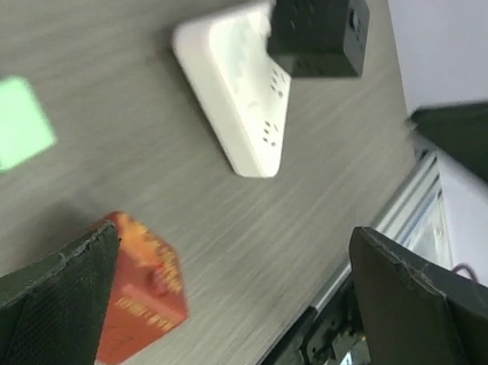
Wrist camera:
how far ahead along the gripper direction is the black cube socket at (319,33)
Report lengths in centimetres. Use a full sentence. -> The fingertips would come level with the black cube socket at (319,33) after a forward move of 19.9 cm.
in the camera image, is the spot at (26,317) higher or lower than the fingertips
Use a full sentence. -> In the camera image, the spot at (26,317) appears lower than the fingertips.
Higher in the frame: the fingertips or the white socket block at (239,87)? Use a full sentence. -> The white socket block at (239,87) is higher in the frame.
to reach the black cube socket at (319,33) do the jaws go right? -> yes
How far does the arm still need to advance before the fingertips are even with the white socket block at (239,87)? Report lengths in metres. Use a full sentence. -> Projected onto the approach axis, the distance from the fingertips to the white socket block at (239,87) comes to 0.166 m.
